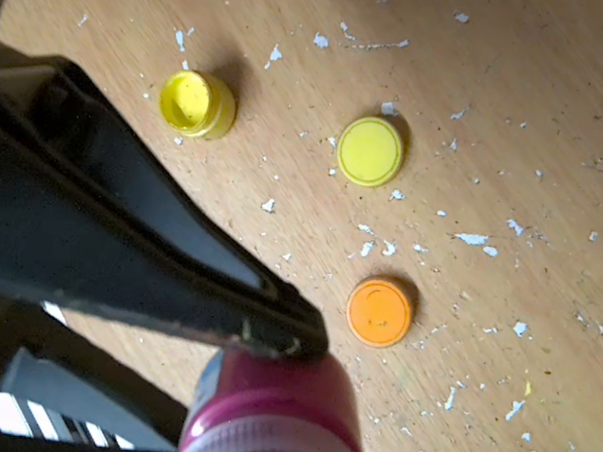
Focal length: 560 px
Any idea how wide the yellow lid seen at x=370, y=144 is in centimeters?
3.2 centimeters
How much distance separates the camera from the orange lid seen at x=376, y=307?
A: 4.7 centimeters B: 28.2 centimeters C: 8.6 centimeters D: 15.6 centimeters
B: 28.2 centimeters
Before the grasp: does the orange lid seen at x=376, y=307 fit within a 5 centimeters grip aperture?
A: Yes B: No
A: Yes
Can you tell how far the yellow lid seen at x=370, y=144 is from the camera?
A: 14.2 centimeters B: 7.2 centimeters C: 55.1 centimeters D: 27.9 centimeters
D: 27.9 centimeters
